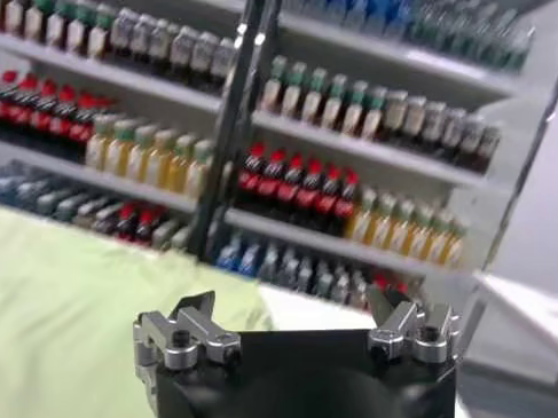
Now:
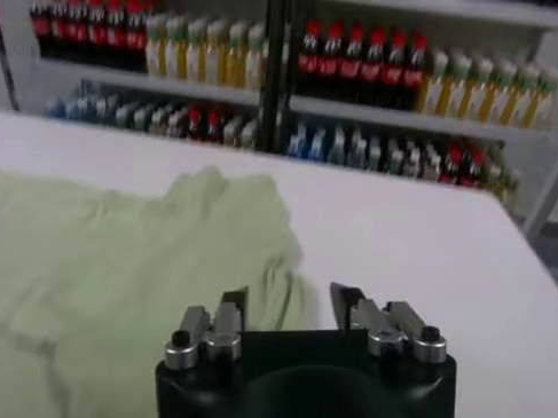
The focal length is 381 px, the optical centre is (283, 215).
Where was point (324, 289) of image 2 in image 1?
hidden
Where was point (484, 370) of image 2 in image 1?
out of view
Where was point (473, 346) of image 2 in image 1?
out of view
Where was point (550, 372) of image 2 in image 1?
out of view
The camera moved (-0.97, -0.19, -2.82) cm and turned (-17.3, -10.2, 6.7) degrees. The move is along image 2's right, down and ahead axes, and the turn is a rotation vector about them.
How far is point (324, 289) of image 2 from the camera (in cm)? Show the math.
In image 1: hidden, so can't triangulate
Depth: about 41.2 cm
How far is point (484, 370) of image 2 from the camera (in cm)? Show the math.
In image 1: out of view, so can't triangulate
Depth: about 34.4 cm
